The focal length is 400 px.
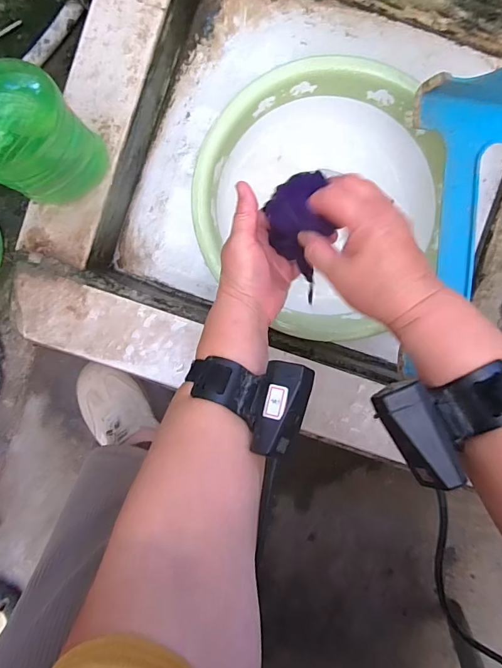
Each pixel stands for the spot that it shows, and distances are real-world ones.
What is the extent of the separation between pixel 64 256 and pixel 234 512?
393 mm

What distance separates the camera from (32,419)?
0.626 m

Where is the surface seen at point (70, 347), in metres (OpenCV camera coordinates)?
(-0.241, 0.013, 0.521)

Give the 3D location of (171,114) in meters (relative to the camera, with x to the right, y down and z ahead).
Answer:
(-0.128, -0.351, 0.594)

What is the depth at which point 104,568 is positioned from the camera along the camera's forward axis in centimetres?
26.6

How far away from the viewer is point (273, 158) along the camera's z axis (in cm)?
58.5

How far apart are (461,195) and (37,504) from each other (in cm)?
74.2

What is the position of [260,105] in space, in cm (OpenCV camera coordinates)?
(1.0, -31.2, 51.5)

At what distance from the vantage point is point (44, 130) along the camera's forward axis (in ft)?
1.142

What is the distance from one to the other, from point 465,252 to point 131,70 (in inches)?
18.56

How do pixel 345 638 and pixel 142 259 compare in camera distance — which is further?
pixel 345 638

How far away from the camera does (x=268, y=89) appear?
49.4cm

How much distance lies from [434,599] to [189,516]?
24.92 inches

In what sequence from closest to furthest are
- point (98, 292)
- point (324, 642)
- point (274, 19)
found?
1. point (98, 292)
2. point (274, 19)
3. point (324, 642)

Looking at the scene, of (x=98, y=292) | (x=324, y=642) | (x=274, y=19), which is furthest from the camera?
(x=324, y=642)

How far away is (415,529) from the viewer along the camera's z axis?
2.299ft

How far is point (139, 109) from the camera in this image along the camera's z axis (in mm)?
502

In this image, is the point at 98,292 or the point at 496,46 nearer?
the point at 98,292

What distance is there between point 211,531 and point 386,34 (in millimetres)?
716

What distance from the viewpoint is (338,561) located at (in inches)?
27.25

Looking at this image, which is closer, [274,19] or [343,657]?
[274,19]

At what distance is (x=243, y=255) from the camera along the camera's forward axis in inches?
13.82

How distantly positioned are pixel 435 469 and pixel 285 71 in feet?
1.580
